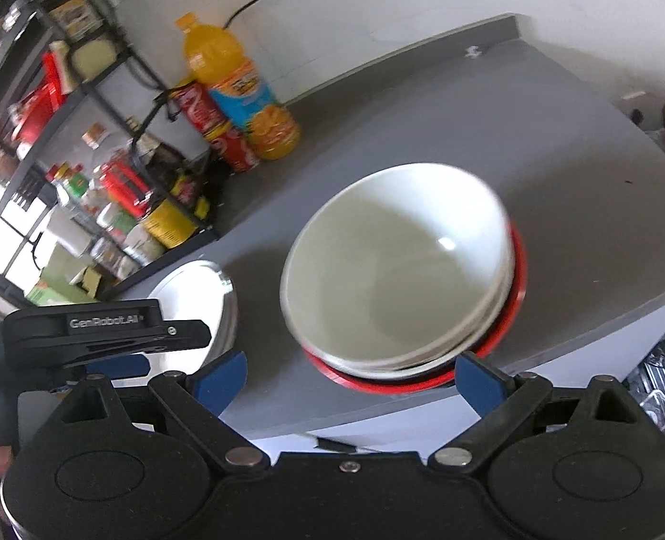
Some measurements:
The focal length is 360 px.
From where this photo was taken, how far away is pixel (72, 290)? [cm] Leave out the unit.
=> 55.2
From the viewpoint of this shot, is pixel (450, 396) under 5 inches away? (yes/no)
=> no
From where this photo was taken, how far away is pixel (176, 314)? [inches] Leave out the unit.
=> 17.5
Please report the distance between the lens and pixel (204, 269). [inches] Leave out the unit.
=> 16.0
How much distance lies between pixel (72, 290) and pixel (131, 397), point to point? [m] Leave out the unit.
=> 0.655
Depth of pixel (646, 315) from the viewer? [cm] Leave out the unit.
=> 20.9
